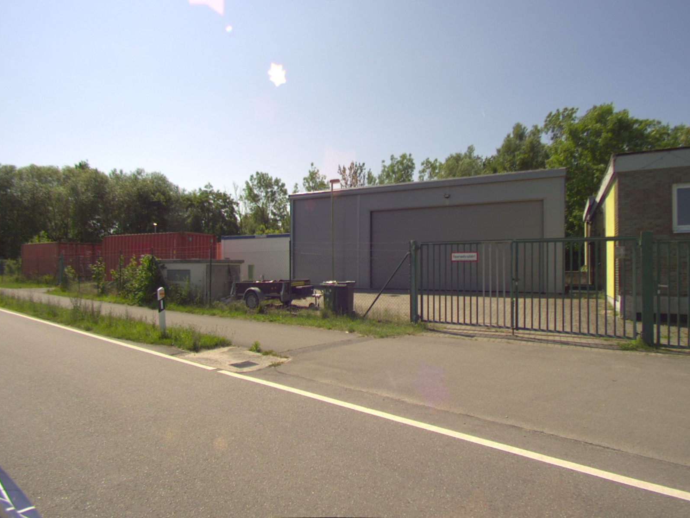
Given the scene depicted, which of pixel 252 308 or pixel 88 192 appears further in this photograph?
pixel 88 192

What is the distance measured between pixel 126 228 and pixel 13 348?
57.0 m

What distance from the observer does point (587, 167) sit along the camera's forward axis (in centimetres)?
3609

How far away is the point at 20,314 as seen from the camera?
13.9 metres

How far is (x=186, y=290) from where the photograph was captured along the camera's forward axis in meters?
14.5

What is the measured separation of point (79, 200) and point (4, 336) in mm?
59321

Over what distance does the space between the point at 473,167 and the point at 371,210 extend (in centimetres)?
2816

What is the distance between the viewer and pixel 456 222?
58.0ft

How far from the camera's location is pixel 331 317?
10.9 metres

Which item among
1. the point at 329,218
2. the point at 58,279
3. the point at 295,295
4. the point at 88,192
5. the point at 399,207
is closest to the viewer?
the point at 295,295

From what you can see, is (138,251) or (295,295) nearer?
(295,295)

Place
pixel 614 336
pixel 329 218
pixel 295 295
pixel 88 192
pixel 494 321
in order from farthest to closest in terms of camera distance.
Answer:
pixel 88 192, pixel 329 218, pixel 295 295, pixel 494 321, pixel 614 336

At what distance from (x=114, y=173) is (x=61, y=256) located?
3952cm

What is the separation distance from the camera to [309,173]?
2399 inches

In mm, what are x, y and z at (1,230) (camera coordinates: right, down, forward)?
(-43678, -3494, 53473)

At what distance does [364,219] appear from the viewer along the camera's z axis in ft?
63.4

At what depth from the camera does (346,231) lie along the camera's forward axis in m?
19.7

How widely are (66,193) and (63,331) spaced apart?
61.1m

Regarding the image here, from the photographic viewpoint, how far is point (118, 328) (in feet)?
31.0

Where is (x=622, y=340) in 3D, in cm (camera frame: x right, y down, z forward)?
(524, 150, 830)

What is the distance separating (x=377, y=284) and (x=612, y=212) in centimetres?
944

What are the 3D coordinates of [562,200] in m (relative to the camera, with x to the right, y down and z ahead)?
(7.88, -2.07, 15.83)
